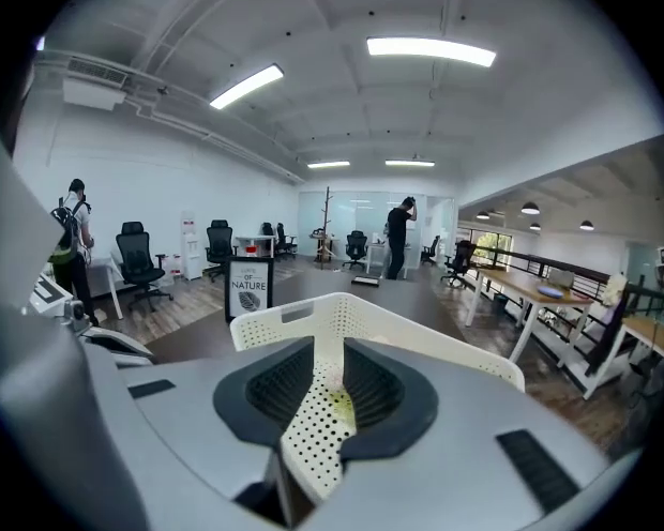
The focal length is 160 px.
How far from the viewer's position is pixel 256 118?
9.275 feet

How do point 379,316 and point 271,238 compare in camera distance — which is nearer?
point 379,316

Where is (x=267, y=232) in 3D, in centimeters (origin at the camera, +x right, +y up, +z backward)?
(-193.4, 97.1, -460.4)

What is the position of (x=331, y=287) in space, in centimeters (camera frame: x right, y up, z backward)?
(-0.3, -11.0, -81.0)

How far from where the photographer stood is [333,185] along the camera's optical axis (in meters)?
5.138

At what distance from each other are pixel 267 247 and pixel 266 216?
935mm

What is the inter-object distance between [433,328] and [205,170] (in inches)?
171.92

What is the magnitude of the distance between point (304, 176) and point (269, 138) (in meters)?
2.346

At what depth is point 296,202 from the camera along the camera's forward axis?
5714 millimetres

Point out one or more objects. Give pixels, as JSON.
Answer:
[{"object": "basket floor", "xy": [313, 428]}]

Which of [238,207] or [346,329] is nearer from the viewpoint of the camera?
[346,329]

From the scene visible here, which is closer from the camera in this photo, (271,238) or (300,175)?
(271,238)

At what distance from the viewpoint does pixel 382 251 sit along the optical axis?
4.135m

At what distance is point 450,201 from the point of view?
13.100ft

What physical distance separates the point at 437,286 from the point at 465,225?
2.497 m

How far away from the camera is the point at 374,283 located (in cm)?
87.2

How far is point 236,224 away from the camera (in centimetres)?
364.8

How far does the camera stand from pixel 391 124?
2.934 m
